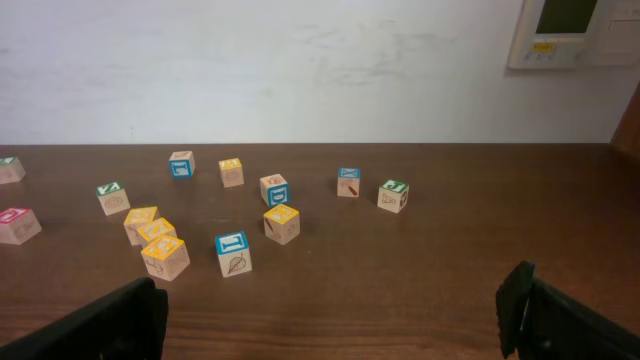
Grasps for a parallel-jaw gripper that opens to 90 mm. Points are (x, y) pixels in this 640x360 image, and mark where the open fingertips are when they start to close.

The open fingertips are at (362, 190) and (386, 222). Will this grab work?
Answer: No

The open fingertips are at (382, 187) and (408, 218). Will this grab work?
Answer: Yes

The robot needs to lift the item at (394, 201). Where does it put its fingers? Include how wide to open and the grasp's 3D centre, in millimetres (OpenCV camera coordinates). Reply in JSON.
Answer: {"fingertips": [[374, 195], [411, 207]], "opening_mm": 53, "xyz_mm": [101, 30, 436]}

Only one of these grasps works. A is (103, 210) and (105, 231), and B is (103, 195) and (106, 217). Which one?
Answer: B

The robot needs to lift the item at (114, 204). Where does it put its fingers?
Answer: [[85, 212], [142, 195]]

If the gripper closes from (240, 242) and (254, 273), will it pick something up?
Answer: Yes

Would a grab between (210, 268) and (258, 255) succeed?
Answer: Yes

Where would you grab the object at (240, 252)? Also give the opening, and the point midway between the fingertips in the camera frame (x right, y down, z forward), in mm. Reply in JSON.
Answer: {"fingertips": [[209, 267], [259, 253]], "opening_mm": 52, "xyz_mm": [-86, 86, 340]}

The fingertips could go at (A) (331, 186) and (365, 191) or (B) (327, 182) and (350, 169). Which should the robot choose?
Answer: A

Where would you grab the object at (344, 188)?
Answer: [[332, 177], [367, 199]]

